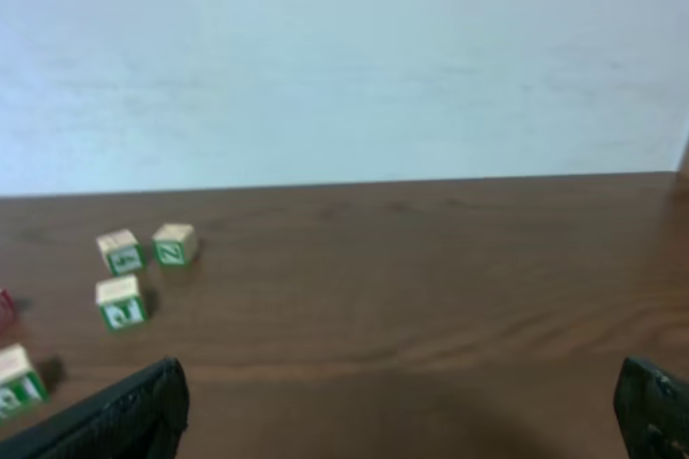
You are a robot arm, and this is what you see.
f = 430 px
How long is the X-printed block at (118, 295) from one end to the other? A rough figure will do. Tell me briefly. Best guess, 42 mm.
